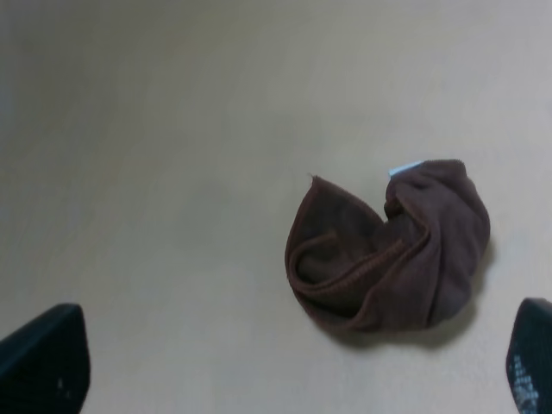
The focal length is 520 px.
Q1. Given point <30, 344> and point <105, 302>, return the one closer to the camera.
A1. point <30, 344>

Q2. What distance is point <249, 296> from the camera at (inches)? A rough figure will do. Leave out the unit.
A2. 15

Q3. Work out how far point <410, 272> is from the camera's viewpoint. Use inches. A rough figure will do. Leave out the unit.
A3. 12

